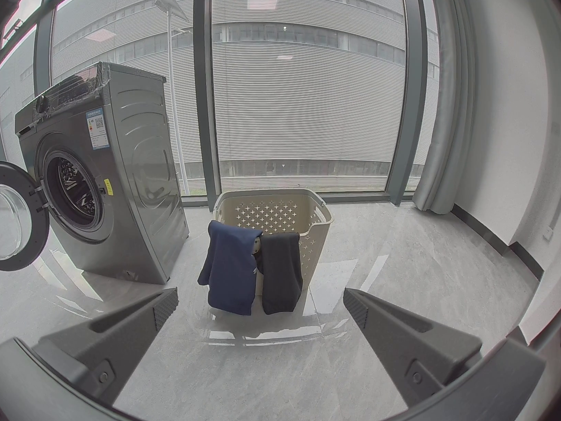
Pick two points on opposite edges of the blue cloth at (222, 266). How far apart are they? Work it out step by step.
True size ≈ 16.2 cm
Edge pixels: (204, 263), (255, 273)
Apparent size = √((255 − 204)² + (273 − 263)²) = 52 px
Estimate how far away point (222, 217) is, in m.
0.684
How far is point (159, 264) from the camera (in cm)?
64.2
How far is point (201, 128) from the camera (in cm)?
98.7
